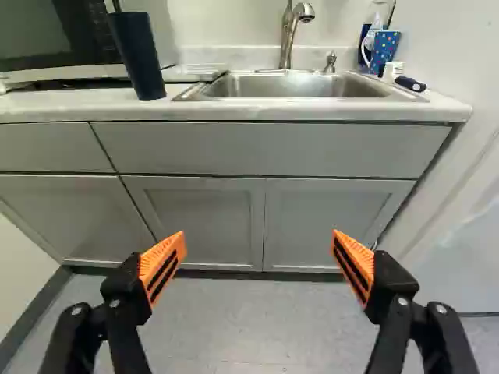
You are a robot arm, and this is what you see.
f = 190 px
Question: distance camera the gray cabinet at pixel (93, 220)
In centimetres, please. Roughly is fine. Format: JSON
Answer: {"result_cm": 72}

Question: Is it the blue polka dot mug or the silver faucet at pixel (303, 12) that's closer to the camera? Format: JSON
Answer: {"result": "silver faucet"}

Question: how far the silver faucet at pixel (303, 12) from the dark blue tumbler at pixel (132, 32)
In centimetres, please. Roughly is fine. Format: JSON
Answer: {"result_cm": 48}

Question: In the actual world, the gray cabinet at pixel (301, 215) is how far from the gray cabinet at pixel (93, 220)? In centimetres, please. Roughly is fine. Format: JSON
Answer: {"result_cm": 79}

